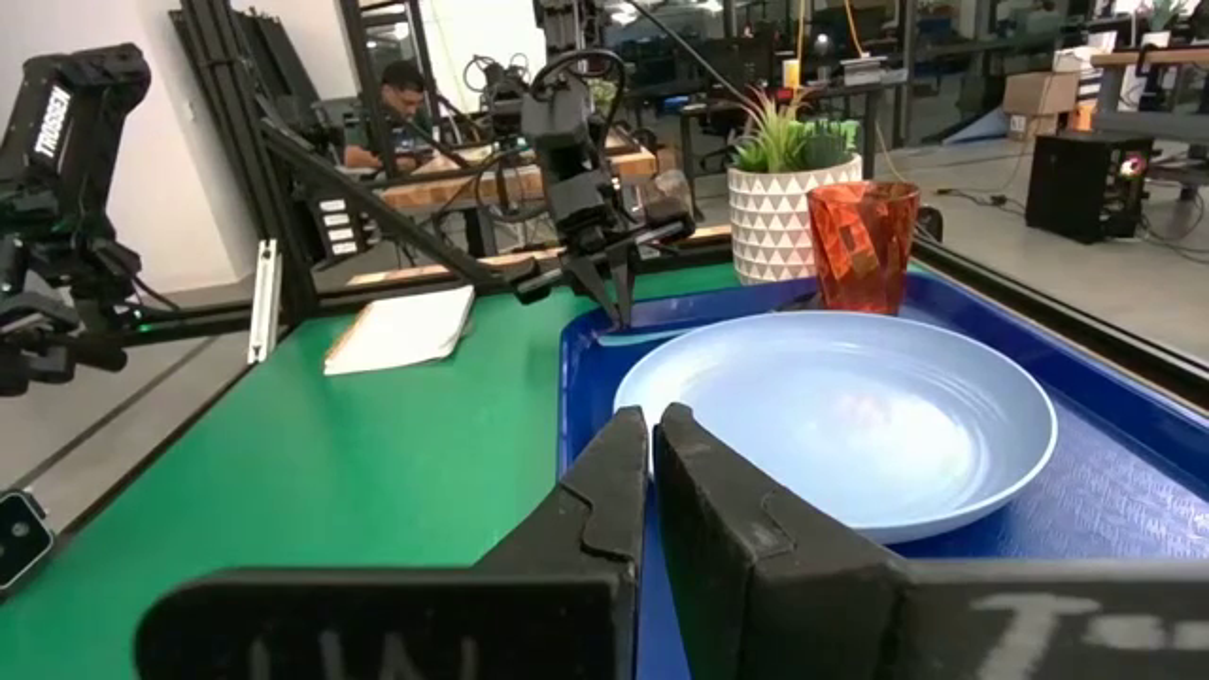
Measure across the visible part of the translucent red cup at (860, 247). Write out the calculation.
Real size ≈ 7.4 cm
Edges: (815, 247), (909, 247)
Size in pixels = 909 - 815 = 94 px
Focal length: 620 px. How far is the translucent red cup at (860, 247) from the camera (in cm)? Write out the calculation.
Distance = focal length × real size / size in pixels = 620 × 7.4 / 94 = 48.8 cm
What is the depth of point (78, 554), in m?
0.382
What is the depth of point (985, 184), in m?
4.055
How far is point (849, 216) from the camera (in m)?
0.498
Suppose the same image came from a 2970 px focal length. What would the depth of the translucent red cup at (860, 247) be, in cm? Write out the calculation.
Distance = focal length × real size / size in pixels = 2970 × 7.4 / 94 = 233.8 cm
